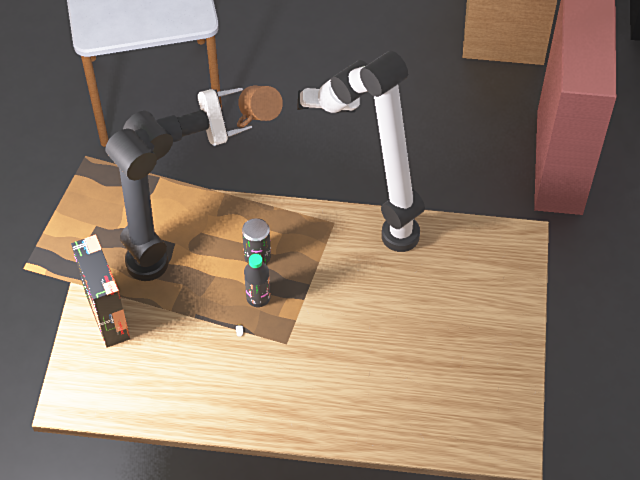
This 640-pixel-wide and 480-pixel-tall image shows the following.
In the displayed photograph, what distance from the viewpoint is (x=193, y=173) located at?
4.199 m

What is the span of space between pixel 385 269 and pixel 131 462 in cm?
98.1

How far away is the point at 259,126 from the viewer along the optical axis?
4309 millimetres

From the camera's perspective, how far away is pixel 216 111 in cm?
296.4

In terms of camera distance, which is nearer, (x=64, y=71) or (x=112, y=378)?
(x=112, y=378)

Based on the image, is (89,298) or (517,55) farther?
(517,55)

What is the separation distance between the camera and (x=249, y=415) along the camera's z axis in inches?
116.78

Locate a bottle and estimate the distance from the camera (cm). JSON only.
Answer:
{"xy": [257, 282], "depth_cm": 303.7}

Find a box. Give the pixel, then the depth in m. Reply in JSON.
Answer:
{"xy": [101, 291], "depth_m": 2.897}

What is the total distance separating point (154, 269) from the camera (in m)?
3.149

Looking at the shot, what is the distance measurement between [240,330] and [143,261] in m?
0.283

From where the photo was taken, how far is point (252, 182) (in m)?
4.178

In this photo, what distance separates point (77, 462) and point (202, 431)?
820 millimetres

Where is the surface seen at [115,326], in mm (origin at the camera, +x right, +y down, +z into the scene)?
(-472, 200, 3009)

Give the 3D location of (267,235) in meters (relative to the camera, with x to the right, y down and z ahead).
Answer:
(-0.125, -0.011, 3.105)

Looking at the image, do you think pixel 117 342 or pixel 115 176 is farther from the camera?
pixel 115 176

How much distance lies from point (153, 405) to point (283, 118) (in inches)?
62.19

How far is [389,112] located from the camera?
9.484 feet

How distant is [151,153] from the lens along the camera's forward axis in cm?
282.4
